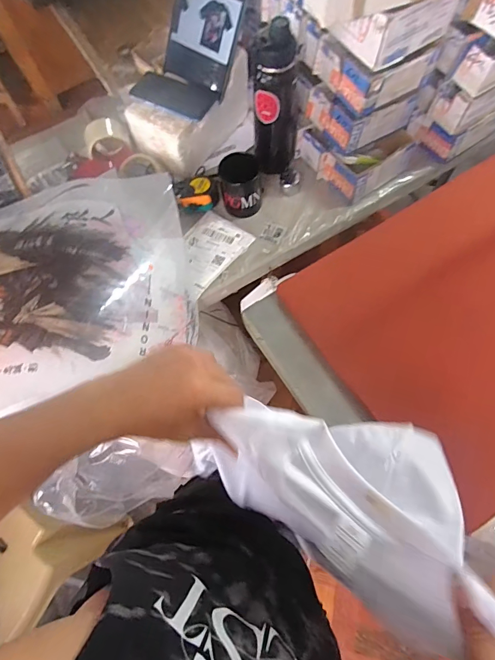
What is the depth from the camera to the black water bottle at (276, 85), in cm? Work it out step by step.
Edge pixels: (275, 16), (275, 175)
Physical span across the line of sight ~ 30.4 cm
Span in the image = 175 - 16 = 159 px
Focal length ~ 390 px
Depth = focal length * physical span / span in the image = 390 * 30.4 / 159 = 74.6 cm
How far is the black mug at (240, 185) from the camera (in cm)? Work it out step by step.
Edge pixels: (235, 152), (244, 218)
Physical span across the line of sight ~ 13.5 cm
Span in the image = sqrt((244 - 235)**2 + (218 - 152)**2) = 67 px
Depth = focal length * physical span / span in the image = 390 * 13.5 / 67 = 78.6 cm
